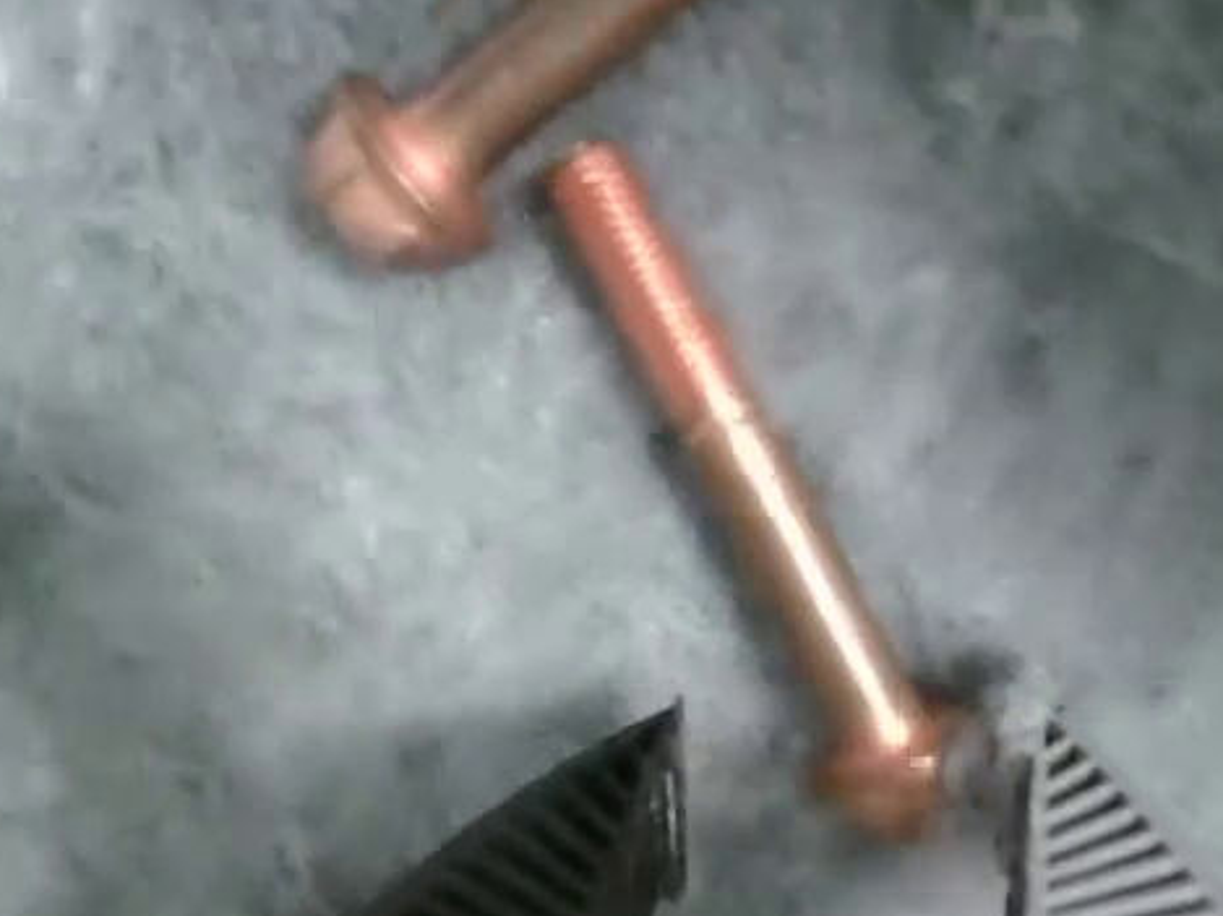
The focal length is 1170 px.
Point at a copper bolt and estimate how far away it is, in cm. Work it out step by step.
Pixel: (880, 768)
Opposite edges: (550, 185), (929, 819)
Size in pixels = √((929 − 550)² + (819 − 185)²) = 739 px
True size ≈ 7.7 cm
Depth = focal length × true size ÷ size in pixels = 1170 × 7.7 ÷ 739 = 12.2 cm
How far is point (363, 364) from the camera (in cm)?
12.6
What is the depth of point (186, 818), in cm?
14.6
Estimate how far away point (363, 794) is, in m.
0.141
